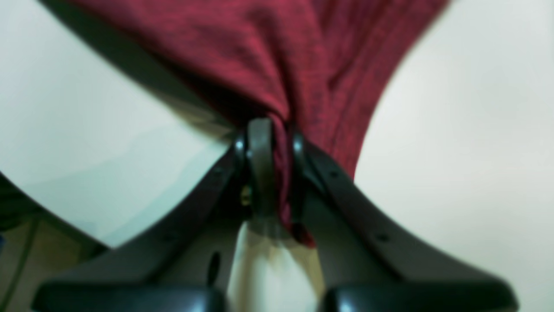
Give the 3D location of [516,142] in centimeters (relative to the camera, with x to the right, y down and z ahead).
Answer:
(13.9, -0.8, 13.6)

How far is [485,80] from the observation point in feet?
0.435

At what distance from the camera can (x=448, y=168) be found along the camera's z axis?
0.132 m

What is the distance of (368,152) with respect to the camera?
12.6cm

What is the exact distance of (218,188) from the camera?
7.5 centimetres

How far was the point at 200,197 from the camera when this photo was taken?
0.232 feet

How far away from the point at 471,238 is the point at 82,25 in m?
0.228

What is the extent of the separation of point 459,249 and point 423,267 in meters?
0.118

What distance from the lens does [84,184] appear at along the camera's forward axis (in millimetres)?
108

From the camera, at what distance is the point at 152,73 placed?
11.1cm

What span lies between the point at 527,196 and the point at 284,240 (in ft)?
0.487

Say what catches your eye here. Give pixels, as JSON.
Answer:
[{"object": "t-shirt", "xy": [277, 56]}]

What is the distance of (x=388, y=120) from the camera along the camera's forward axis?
0.417ft

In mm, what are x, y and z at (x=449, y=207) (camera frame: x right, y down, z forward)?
(97, 29, 133)

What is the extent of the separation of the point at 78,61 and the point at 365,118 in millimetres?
138
